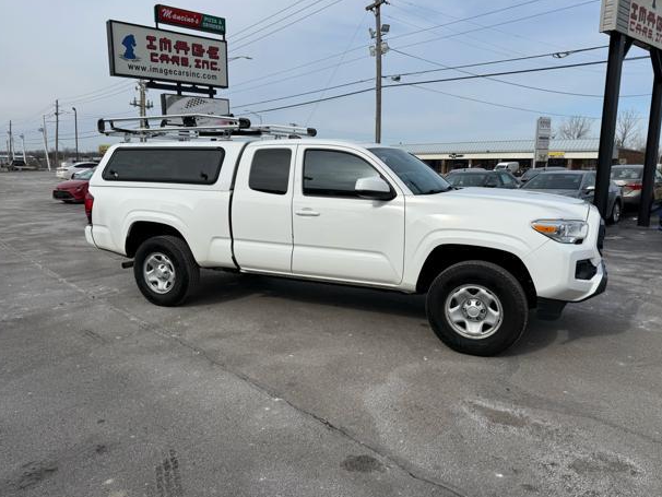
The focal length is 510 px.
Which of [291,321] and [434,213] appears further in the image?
[291,321]

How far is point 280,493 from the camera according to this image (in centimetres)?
266

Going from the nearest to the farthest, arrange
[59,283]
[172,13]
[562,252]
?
1. [562,252]
2. [59,283]
3. [172,13]

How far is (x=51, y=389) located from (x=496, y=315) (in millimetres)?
3587

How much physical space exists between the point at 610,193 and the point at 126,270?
39.0 ft

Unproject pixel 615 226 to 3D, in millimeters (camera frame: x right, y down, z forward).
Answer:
(7723, -592, 13851)

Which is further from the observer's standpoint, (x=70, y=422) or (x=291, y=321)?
(x=291, y=321)

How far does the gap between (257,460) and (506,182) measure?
12616 mm

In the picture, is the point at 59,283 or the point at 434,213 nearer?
the point at 434,213

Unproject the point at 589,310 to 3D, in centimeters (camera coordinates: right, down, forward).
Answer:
(300, 72, 593)

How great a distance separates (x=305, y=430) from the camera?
10.7 ft

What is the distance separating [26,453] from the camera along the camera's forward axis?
306 cm

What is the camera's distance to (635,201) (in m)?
15.6

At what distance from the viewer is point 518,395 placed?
12.3ft

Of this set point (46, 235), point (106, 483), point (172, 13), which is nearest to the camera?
point (106, 483)

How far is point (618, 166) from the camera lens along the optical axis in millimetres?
16940

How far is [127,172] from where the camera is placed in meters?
6.22

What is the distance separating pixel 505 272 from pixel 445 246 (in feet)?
1.89

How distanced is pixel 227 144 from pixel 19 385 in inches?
120

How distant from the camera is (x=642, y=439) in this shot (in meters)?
3.19

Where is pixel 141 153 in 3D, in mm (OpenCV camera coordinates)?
(-2261, -1133, 6169)

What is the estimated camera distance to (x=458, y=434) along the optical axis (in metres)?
3.23

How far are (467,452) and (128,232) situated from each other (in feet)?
15.4
